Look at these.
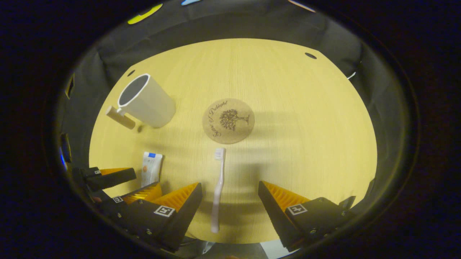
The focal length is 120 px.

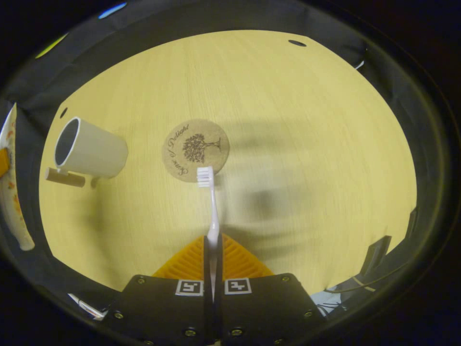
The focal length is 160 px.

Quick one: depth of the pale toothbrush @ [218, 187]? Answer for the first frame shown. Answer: 17.1 cm.
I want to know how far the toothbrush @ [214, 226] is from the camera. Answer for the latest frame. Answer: 14.8 cm.
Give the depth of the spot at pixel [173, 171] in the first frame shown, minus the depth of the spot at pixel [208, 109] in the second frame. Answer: -3.3 cm.
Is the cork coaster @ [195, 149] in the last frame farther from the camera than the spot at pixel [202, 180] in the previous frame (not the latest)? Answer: Yes.
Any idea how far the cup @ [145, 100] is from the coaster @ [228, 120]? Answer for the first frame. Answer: 15.6 cm.
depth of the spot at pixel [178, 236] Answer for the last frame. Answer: 18.9 cm.
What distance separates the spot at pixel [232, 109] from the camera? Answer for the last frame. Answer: 21.9 cm.
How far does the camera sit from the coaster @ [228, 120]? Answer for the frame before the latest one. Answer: 21.4 cm.
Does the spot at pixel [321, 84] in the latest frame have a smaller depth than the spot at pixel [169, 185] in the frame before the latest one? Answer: No.
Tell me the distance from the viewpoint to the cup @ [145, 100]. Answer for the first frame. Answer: 14.4 cm.
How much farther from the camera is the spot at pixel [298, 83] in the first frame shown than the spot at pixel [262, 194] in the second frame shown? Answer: 4.2 cm.
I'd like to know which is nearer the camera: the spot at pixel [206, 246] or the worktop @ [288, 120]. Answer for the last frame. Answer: The spot at pixel [206, 246].
